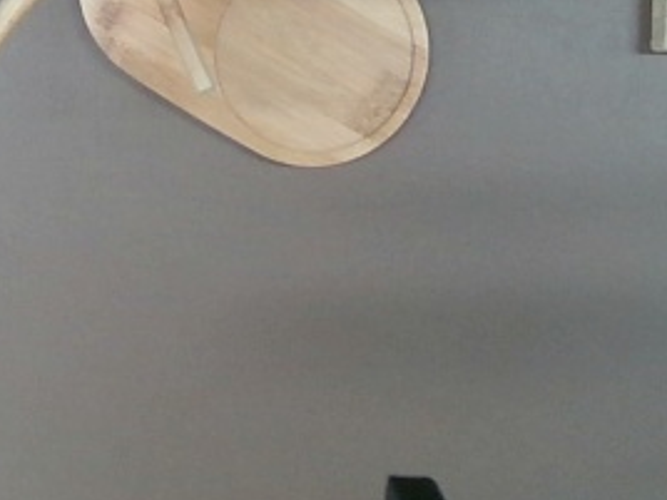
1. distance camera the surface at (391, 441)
24.9 inches
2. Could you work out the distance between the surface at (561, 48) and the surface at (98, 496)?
15.7 inches
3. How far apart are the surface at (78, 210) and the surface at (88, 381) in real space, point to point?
4.2 inches
